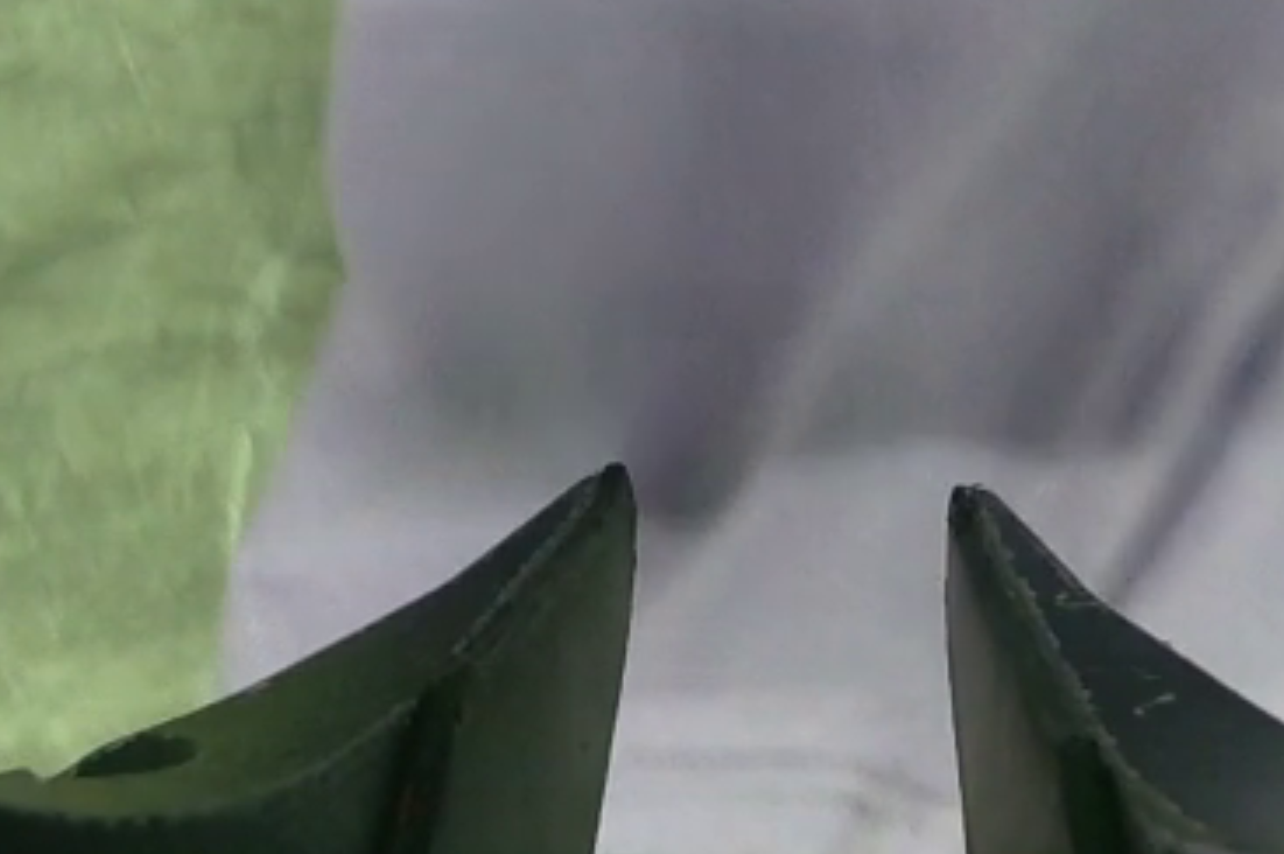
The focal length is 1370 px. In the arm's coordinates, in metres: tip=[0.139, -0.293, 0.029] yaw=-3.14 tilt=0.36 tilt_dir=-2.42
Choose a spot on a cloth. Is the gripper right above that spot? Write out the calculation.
Cloth: pixel (1247, 33)
Going straight down, the gripper lands at: (754, 413)
Offset right in the picture ≈ 0.054 m
Offset up in the picture ≈ 0.044 m
Picture right, in the arm's axes = (cos(yaw), sin(yaw)) = (cos(-3.14), sin(-3.14)) = (-1.000, -0.002)
Picture up, in the arm's axes = (-sin(yaw), cos(yaw)) = (0.002, -1.000)
Move = offset right × picture right + offset up × picture up = 0.054 × (-1.000, -0.002) + 0.044 × (0.002, -1.000) = (-0.054, -0.044) m
Goal = tip + move = (0.139, -0.293) + (-0.054, -0.044) = (0.085, -0.337) m
Distance to move = √((-0.054)² + (-0.044)²) = 0.070 m
Lined up (within 0.02 m)? 0.070 ≥ 0.02, so no
